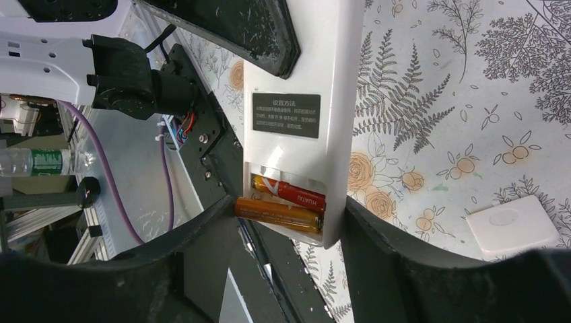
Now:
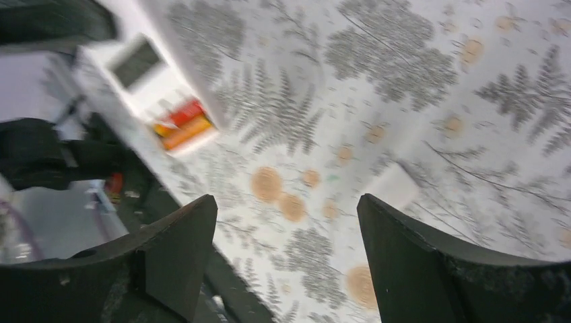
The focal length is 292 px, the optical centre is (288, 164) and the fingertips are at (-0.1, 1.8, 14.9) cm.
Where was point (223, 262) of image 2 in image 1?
[285, 237]
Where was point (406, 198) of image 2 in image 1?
[536, 242]
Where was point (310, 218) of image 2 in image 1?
[397, 222]
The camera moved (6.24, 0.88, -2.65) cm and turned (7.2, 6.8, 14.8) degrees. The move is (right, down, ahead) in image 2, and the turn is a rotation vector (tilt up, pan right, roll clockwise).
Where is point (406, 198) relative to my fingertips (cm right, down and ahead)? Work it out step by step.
Same point in image 1: (536, 242)
Lens distortion: small
With the camera's turn undone = (536, 242) rotated by (-7.2, -6.8, -14.8) degrees = (502, 215)
Shift in x = 502 − 406 = 96 px
Pixels from centre = 502 − 288 = 214 px
Depth = (focal length × move right − pixels from centre × move ahead) / shift = (292 × 6.24 − 214 × (-2.65)) / 96 = (1822.08 − (-567.1)) / 96 = 2389.18 / 96 = 24.9 cm
Right of the camera = (x − centre x) × depth / focal length = (406 − 288) × 24.9 / 292 = 10.1 cm
Down from the camera = (y − centre y) × depth / focal length = (198 − 164) × 24.9 / 292 = 2.9 cm
Offset = (right, down, depth) − fingertips = (10.1, 2.9, 24.9) − (-0.1, 1.8, 14.9) = (10.2, 1.1, 10.0) cm
Between the fingers? no
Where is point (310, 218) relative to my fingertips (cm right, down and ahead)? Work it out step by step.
Same point in image 1: (397, 222)
Lens distortion: small
With the camera's turn undone = (397, 222) rotated by (-7.2, -6.8, -14.8) degrees = (377, 232)
Shift in x = 377 − 310 = 67 px
Pixels from centre = 377 − 288 = 89 px
Depth = (focal length × move right − pixels from centre × move ahead) / shift = (292 × 6.24 − 89 × (-2.65)) / 67 = (1822.08 − (-235.85)) / 67 = 2057.93 / 67 = 30.7 cm
Right of the camera = (x − centre x) × depth / focal length = (310 − 288) × 30.7 / 292 = 2.3 cm
Down from the camera = (y − centre y) × depth / focal length = (218 − 164) × 30.7 / 292 = 5.7 cm
Offset = (right, down, depth) − fingertips = (2.3, 5.7, 30.7) − (-0.1, 1.8, 14.9) = (2.4, 3.9, 15.8) cm
Between the fingers? no
